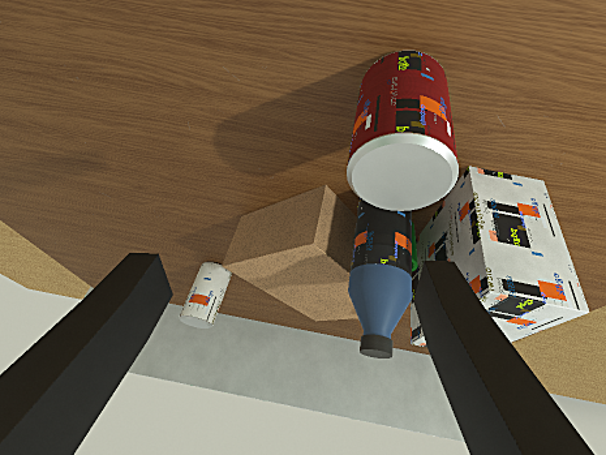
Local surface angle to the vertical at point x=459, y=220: 0°
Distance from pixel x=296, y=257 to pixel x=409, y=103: 228 mm
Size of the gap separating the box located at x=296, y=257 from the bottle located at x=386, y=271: 22 mm
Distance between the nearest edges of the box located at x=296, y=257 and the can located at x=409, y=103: 115 mm
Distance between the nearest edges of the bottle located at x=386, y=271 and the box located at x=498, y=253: 36 mm
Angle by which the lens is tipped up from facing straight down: 58°
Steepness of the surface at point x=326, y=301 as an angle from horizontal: 0°
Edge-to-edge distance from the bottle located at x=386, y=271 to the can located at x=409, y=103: 79 mm
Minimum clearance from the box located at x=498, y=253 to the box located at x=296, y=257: 34 mm
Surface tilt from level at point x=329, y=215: 90°
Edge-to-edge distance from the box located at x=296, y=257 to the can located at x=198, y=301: 177 mm
